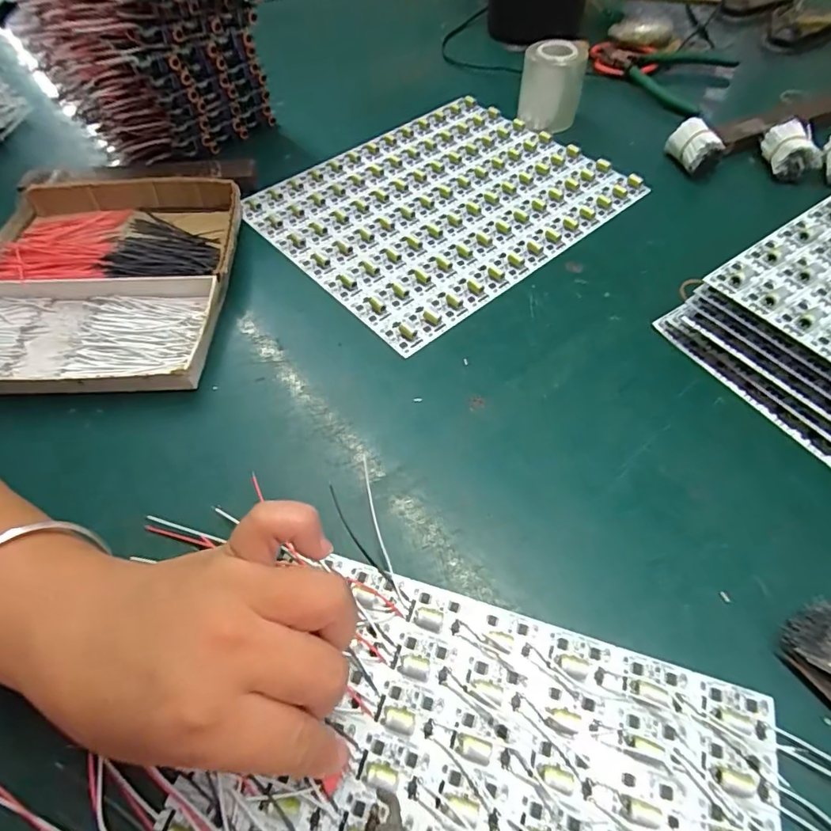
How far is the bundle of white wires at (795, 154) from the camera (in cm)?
44.8
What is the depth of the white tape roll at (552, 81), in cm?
49.9
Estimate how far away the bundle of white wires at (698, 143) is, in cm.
45.7
